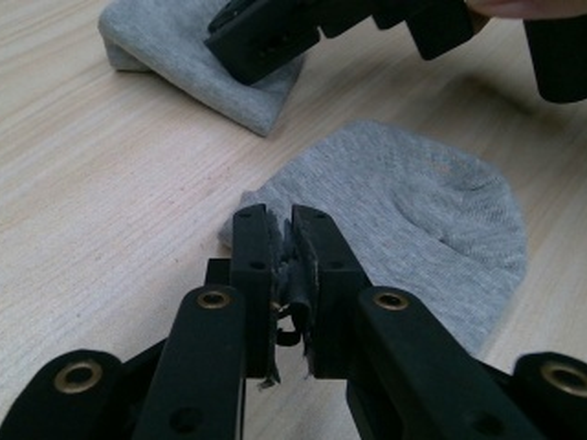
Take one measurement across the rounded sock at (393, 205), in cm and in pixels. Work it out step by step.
Physical size ~ 8.8 cm
Edges: (305, 152), (520, 282)
Size in pixels = sqrt((520 - 305)**2 + (282 - 152)**2) = 251 px
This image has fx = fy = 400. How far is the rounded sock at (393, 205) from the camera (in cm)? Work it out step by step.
Distance from the camera = focal length * physical size / size in pixels = 400 * 8.8 / 251 = 14.0 cm
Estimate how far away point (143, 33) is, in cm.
15.2
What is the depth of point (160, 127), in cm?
16.2
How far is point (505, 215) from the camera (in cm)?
14.2
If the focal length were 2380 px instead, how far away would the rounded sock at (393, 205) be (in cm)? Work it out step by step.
Distance from the camera = focal length * physical size / size in pixels = 2380 * 8.8 / 251 = 83.4 cm
